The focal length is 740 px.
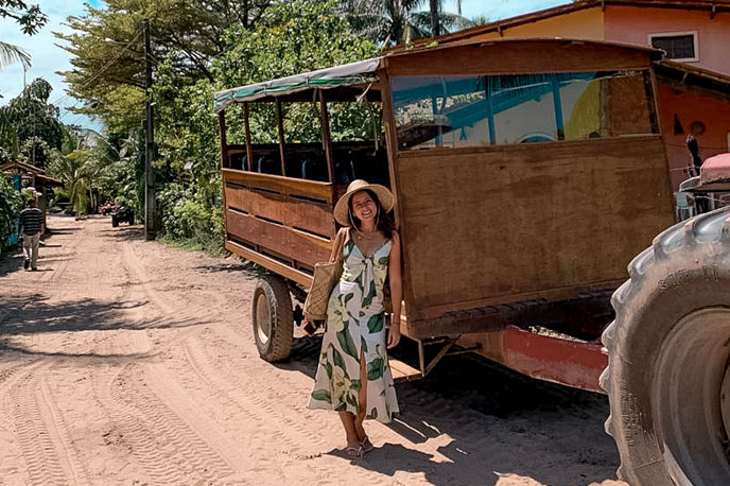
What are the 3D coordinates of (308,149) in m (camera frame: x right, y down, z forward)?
(-0.71, -1.18, 9.30)

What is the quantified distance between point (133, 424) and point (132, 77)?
24.2m

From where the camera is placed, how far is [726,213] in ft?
8.57

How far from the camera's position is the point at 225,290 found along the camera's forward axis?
1309 cm

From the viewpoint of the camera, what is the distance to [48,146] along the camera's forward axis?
5558 centimetres

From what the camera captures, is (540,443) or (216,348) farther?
(216,348)

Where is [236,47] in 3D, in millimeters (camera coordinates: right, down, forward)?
(-2511, -3814, 14386)

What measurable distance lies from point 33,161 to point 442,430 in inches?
2036

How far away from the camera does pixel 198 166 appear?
15870 mm

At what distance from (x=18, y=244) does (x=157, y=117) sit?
22.0 feet

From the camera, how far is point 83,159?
43.1m

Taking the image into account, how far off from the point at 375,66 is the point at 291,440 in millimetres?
2641

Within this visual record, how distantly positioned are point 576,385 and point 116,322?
25.9 feet

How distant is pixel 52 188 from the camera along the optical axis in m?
50.5

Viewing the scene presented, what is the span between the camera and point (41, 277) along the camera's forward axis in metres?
15.8

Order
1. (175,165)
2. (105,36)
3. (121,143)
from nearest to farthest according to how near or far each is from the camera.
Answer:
(175,165)
(105,36)
(121,143)

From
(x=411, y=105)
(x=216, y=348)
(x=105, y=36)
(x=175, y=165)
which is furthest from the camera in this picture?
(x=105, y=36)

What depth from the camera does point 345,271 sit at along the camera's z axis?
4.88m

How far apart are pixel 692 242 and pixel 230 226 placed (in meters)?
6.74

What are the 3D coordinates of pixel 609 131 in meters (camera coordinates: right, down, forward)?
(1.74, -0.80, 5.26)

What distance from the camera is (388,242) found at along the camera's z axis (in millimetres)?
4719

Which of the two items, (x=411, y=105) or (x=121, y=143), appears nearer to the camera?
(x=411, y=105)

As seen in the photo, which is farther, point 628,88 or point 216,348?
point 216,348
